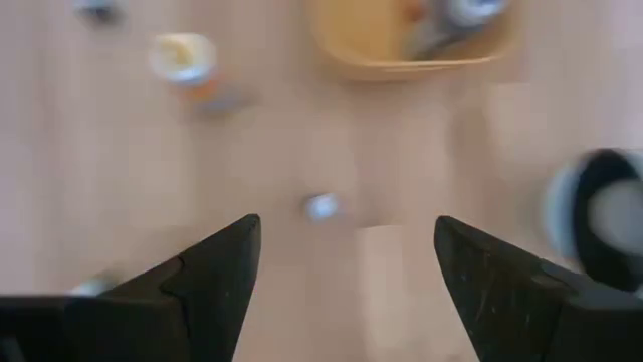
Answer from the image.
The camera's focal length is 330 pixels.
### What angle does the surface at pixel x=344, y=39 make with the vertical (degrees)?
88

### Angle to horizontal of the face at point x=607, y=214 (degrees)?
80

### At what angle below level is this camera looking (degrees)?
82

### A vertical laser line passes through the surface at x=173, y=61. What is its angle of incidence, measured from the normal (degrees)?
12

